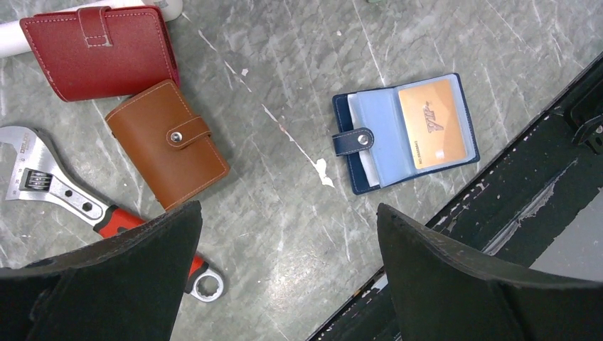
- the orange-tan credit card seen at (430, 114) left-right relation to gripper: Right.
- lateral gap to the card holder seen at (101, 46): 16 cm to the left.
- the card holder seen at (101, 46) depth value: 26 cm.
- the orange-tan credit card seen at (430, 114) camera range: 32 cm.
